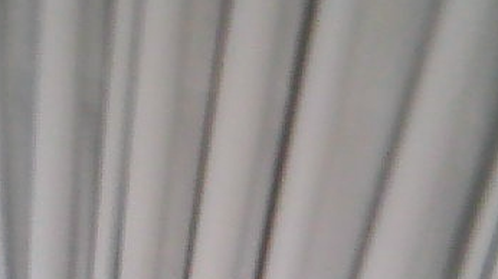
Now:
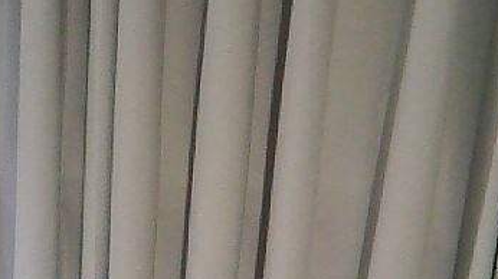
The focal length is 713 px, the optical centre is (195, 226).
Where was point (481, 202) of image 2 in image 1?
out of view
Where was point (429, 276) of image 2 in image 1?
[446, 197]
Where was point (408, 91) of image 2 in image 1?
[448, 7]
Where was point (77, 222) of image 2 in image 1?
[96, 122]
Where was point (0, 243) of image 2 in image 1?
[20, 140]
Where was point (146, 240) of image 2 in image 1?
[165, 147]
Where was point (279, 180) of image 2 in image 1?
[305, 93]
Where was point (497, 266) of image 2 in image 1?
out of view
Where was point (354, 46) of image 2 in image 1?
out of view
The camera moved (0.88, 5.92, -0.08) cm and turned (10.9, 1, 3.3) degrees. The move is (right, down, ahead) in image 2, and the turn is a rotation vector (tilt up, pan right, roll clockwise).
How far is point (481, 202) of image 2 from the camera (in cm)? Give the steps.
In image 1: out of view, so can't triangulate
Depth by eye ≈ 94.2 cm
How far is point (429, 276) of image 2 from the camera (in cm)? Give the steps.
In image 1: (446, 197)
Lens distortion: small
Corrected for the turn = (446, 197) rotated by (-10.9, -1, -3.3) degrees = (436, 319)
Disparity in y = 319 − 276 = 43 px
Pixels from centre = 319 − 226 = 93 px
Depth = (focal length × move down − pixels from centre × move ahead) ÷ disparity = (713 × 5.92 − 93 × (-0.08)) ÷ 43 = (4220.96 − (-7.44)) ÷ 43 = 4228.4 ÷ 43 = 98.3 cm
